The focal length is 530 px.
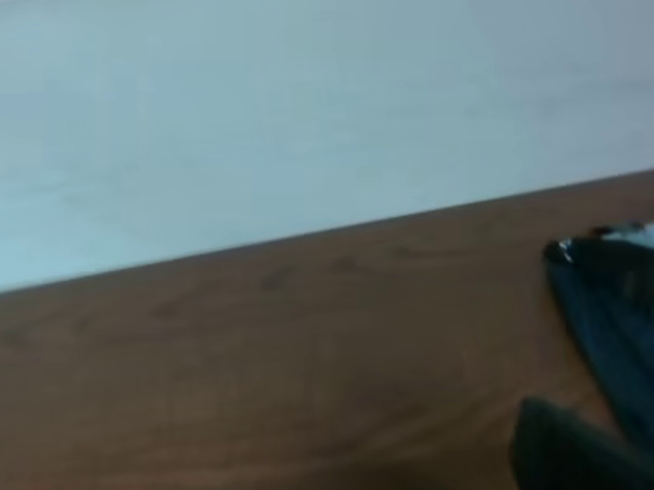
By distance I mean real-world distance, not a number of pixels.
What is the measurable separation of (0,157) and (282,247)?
0.368 meters

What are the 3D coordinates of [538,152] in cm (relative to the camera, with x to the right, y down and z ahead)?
(26.7, -11.9, 72.9)

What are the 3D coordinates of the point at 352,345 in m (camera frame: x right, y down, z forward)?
(0.024, 0.104, 0.557)

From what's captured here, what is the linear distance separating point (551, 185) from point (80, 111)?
612mm

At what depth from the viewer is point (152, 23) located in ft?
1.787

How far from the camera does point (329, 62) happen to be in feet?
1.992

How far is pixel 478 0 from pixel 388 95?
133mm

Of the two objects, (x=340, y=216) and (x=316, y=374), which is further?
(x=340, y=216)

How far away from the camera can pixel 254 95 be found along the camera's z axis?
0.611m

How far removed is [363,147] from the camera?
67.5 centimetres

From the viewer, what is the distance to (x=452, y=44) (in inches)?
24.58

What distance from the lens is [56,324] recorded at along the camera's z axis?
0.621 meters

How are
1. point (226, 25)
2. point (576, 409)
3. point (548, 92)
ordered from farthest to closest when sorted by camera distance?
point (548, 92)
point (226, 25)
point (576, 409)

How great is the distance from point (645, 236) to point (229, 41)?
47.5cm

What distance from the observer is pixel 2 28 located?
515 mm

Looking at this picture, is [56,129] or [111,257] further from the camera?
[111,257]

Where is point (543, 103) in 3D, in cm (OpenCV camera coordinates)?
(25.9, -17.2, 68.9)

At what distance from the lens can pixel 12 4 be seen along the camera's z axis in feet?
1.655

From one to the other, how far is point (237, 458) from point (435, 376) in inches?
7.79

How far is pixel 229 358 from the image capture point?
553 mm

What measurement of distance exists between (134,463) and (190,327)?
17.4 centimetres

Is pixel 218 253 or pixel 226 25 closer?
pixel 226 25

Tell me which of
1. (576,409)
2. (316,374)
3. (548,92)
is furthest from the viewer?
(548,92)
